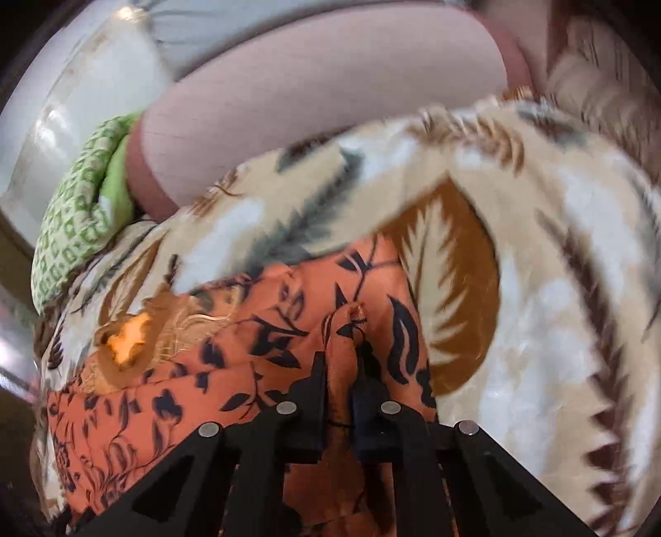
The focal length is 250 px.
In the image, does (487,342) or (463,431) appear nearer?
(463,431)

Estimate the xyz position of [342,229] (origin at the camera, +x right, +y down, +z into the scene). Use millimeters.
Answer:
(6, -45, 185)

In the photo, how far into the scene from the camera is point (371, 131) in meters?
0.258

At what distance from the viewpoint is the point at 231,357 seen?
0.127 m

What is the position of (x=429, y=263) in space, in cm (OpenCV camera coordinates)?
(5.9, -1.7, 15.0)

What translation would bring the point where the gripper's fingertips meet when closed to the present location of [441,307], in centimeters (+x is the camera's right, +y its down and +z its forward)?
(5.9, -2.7, 0.6)

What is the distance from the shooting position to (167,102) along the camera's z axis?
0.265 metres

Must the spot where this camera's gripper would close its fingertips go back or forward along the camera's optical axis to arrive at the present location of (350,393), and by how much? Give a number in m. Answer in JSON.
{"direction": "back", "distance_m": 0.043}

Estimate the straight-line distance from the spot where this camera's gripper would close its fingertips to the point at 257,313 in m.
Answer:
0.052

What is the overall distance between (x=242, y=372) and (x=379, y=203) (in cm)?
15.3

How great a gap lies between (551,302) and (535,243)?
4.5 cm

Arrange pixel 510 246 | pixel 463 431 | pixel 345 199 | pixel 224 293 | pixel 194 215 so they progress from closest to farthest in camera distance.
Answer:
pixel 463 431 < pixel 510 246 < pixel 224 293 < pixel 345 199 < pixel 194 215

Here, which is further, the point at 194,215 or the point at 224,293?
the point at 194,215

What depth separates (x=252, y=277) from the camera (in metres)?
0.169

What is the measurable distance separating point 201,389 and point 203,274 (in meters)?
0.126

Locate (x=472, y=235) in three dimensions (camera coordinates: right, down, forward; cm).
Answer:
(9.3, -3.7, 15.0)

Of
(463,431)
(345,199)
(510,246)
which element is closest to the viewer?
(463,431)

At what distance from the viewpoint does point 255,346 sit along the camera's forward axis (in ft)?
0.412

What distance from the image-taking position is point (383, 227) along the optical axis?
0.573ft

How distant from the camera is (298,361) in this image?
11.2cm

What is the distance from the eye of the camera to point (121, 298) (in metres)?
0.254

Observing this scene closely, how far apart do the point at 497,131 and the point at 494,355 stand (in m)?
0.248

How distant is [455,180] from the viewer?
178 mm

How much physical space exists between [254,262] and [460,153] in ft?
0.697

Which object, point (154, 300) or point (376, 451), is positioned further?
point (154, 300)

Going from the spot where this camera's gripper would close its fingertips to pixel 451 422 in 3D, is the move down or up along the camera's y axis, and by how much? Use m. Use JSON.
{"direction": "down", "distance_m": 0.028}

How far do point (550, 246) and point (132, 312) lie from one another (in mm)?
401
